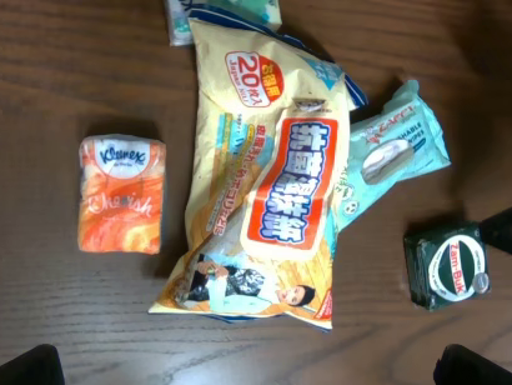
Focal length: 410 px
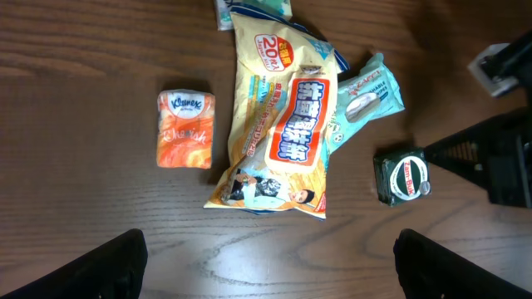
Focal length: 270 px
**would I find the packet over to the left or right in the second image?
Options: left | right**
left

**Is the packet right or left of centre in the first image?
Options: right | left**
left

